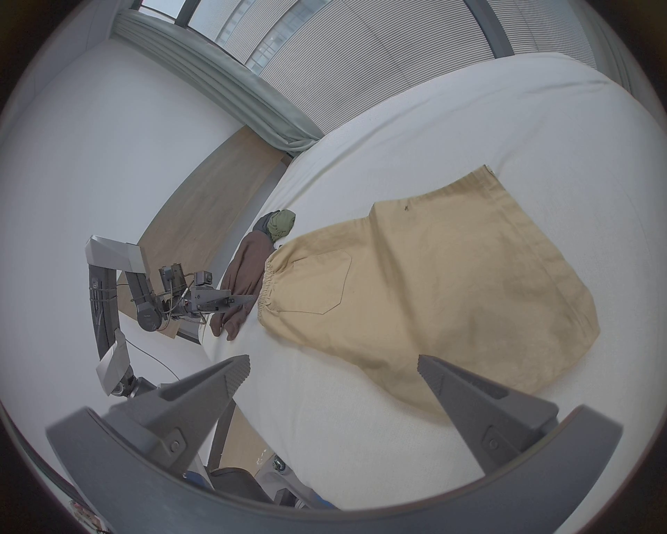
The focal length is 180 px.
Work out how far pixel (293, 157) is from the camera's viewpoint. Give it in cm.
129.7
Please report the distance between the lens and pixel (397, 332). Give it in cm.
19.1
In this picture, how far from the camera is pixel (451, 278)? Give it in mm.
177
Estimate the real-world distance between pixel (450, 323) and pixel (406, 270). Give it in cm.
8.0
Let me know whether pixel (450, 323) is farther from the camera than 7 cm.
Yes.
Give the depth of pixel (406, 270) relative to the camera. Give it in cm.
21.0
